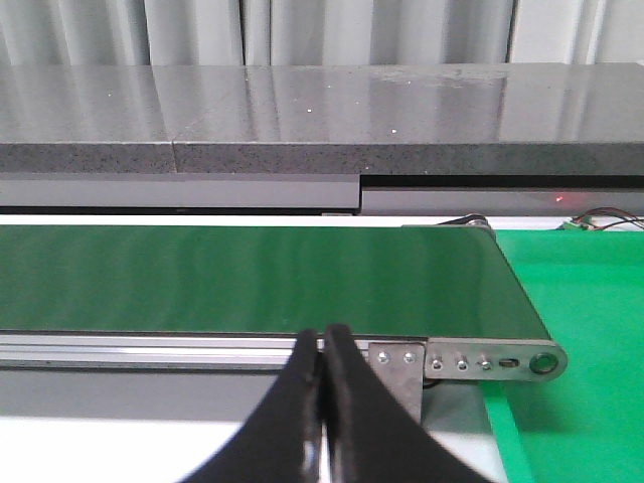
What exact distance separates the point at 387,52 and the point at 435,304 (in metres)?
0.956

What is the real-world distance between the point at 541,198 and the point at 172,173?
1.470 feet

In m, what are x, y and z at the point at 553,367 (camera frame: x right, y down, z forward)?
(0.138, 0.081, 0.294)

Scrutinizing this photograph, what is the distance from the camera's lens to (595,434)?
313 millimetres

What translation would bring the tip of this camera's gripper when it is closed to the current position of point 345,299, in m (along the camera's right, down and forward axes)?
(0.015, 0.015, 0.220)

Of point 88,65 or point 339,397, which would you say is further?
point 88,65

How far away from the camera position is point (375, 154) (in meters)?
0.573

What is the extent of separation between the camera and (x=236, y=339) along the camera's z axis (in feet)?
0.994

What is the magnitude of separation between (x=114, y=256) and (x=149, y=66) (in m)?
0.801

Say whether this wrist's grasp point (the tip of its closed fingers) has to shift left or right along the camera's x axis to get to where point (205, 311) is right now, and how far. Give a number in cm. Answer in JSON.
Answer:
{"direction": "left", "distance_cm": 7.7}

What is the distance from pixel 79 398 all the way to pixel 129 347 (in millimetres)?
85

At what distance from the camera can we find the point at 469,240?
408mm

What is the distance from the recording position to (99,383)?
36.9cm

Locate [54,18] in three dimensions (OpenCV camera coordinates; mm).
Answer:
(-632, -505, 1195)

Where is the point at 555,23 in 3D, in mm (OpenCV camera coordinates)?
(508, -442, 1073)

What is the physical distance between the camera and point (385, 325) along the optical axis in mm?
309

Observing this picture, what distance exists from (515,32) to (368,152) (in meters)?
0.729

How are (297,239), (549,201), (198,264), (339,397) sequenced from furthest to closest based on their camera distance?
1. (549,201)
2. (297,239)
3. (198,264)
4. (339,397)

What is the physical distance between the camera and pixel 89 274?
0.370 meters

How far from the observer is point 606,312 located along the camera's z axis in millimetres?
426

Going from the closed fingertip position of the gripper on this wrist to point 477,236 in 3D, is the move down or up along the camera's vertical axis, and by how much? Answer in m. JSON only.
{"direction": "up", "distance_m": 0.026}

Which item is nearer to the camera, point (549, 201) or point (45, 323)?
point (45, 323)

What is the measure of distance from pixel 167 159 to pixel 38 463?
36.0cm

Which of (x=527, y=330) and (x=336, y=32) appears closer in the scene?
(x=527, y=330)

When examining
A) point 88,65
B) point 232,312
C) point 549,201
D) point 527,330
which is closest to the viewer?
point 527,330

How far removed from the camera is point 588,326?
410 millimetres

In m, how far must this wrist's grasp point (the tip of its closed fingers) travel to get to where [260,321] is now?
0.205
